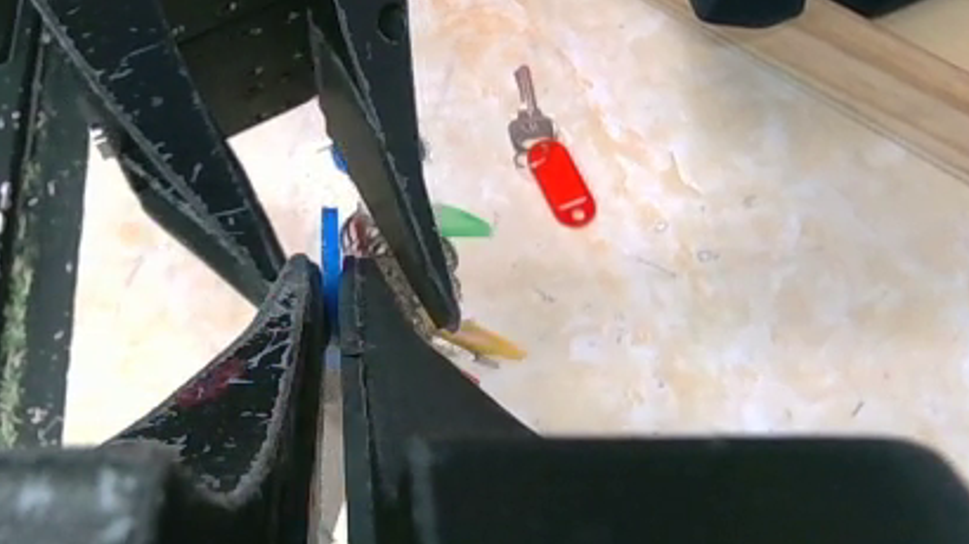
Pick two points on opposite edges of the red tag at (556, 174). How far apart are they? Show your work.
Actual span ≈ 4.7 cm
Opposite edges: (539, 142), (583, 223)
Apparent span = √((583 - 539)² + (223 - 142)²) = 92 px
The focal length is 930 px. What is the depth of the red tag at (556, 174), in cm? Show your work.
Depth = focal length × actual span / apparent span = 930 × 4.7 / 92 = 47.5 cm
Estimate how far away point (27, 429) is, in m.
0.442
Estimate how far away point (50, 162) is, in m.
0.507
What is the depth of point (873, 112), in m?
0.461
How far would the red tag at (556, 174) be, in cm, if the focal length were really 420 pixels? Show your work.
Depth = focal length × actual span / apparent span = 420 × 4.7 / 92 = 21.5 cm
